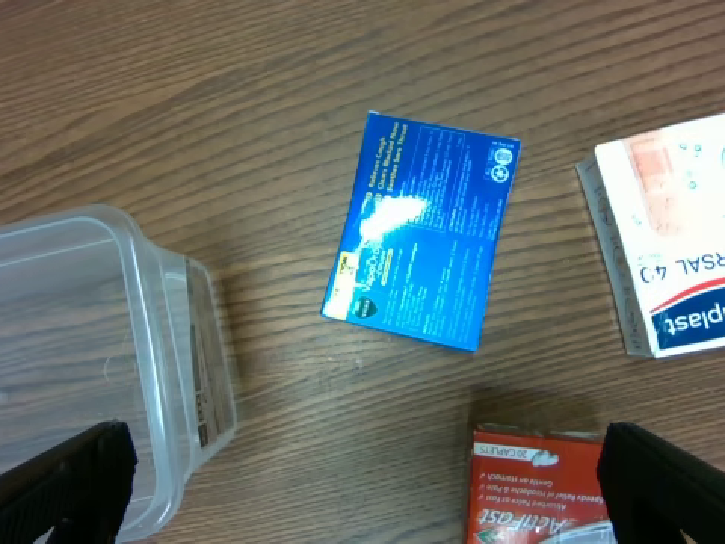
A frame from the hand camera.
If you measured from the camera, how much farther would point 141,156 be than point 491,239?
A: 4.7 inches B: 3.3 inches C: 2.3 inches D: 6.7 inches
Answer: C: 2.3 inches
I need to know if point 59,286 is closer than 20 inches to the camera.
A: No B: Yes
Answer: B: Yes
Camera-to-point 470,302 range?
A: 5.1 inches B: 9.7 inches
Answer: B: 9.7 inches
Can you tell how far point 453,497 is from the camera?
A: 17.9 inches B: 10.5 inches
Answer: B: 10.5 inches
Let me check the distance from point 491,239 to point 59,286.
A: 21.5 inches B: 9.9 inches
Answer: B: 9.9 inches
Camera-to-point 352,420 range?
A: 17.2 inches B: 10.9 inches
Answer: B: 10.9 inches
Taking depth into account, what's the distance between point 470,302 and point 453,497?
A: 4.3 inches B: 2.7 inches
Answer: A: 4.3 inches
